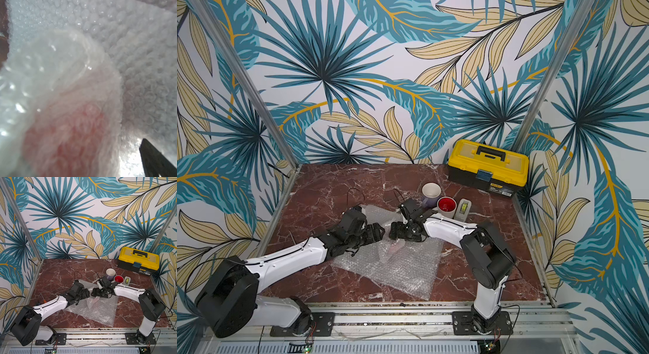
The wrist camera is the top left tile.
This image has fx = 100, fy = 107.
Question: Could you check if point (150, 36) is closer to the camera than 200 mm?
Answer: Yep.

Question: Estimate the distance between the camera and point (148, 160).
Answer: 77 mm.

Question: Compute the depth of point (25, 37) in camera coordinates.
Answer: 176 mm.

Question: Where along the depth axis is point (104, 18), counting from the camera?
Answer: 102 mm.

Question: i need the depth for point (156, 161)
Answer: 66 mm.

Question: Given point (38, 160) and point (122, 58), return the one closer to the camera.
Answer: Point (38, 160).

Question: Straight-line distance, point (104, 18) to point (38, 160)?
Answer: 129 mm.

